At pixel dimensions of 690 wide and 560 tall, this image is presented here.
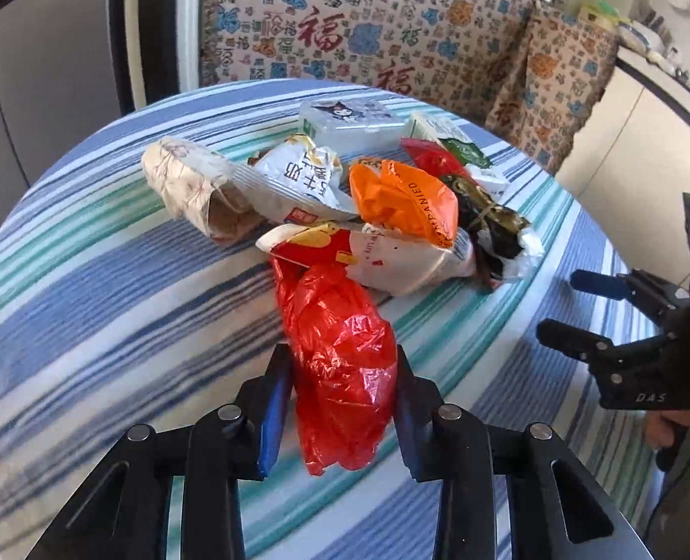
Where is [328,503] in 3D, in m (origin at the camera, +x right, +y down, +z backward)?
(-0.006, 0.092, -0.103)

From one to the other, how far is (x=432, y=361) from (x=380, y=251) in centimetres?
6.8

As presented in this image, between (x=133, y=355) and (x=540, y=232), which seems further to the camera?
(x=540, y=232)

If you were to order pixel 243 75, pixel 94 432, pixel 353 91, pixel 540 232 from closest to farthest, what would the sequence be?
pixel 94 432 < pixel 540 232 < pixel 353 91 < pixel 243 75

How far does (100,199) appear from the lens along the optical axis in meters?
0.170

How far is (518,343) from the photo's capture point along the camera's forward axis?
16.6 cm

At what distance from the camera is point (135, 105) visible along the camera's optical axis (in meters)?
0.528

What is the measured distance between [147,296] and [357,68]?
79.5 centimetres

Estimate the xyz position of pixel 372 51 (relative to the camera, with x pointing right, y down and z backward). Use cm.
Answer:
(7.8, -59.3, -64.2)

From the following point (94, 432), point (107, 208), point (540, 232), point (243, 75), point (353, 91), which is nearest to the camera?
point (94, 432)

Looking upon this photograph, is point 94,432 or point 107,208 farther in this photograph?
point 107,208

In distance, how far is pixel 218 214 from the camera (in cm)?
15.2

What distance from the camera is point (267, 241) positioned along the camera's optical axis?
0.128 metres

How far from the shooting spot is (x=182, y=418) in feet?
0.357

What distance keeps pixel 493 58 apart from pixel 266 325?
3.386 feet

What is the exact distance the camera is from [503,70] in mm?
730

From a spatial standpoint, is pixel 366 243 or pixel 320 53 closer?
pixel 366 243

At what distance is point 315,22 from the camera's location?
543 millimetres

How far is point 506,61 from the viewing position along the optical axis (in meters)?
0.707

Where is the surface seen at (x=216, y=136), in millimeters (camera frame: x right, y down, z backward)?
(-113, -128, -236)

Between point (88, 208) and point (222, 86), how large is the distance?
0.245m

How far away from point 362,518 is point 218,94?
403mm

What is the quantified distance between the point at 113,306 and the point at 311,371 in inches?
4.59
